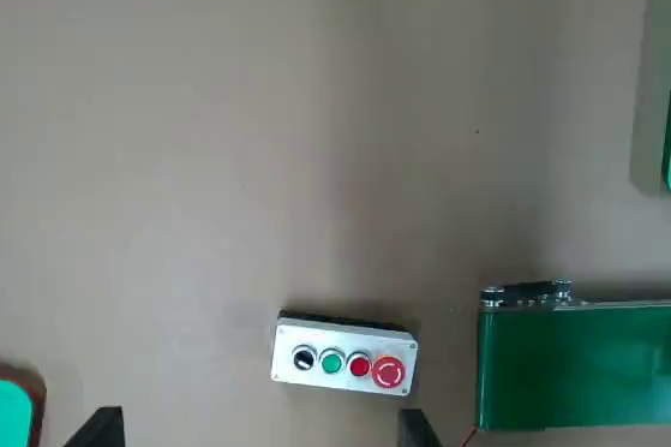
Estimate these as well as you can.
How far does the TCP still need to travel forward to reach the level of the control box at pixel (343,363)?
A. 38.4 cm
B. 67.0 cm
A. 38.4 cm
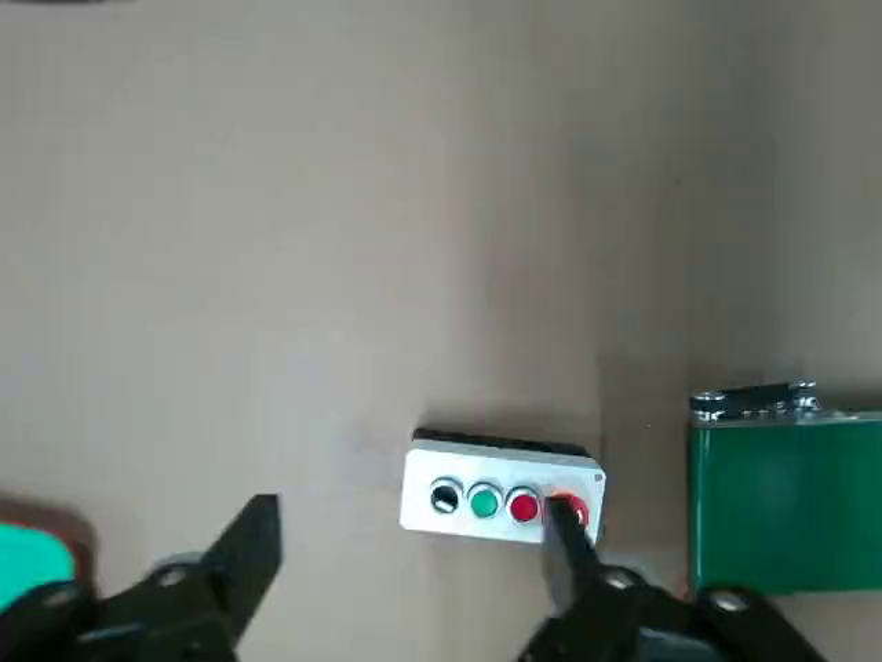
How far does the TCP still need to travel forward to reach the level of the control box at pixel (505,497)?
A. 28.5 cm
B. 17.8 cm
A. 28.5 cm
